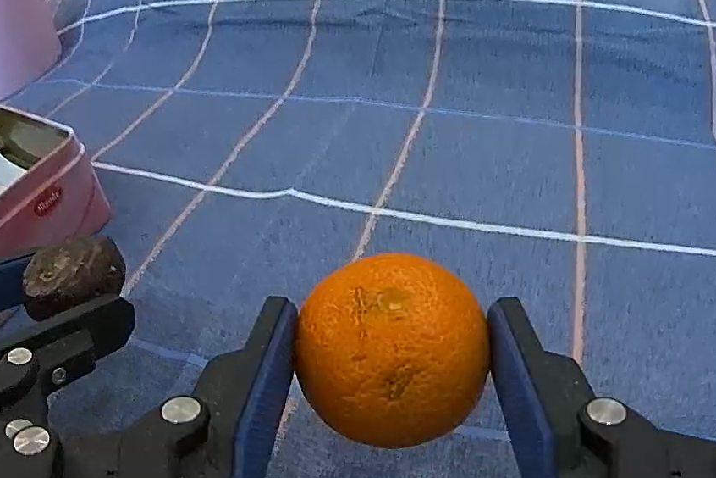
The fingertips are 44 mm off the table.
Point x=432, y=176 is 0 mm above the table.
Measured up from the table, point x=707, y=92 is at 17 mm.
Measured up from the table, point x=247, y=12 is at 31 mm.
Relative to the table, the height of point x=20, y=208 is 36 mm.
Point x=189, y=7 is 35 mm above the table.
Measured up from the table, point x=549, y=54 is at 21 mm.
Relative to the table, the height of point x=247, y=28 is 22 mm.
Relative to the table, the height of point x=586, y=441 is 75 mm.
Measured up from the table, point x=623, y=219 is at 0 mm.
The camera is 151 mm above the table.
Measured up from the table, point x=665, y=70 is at 23 mm.
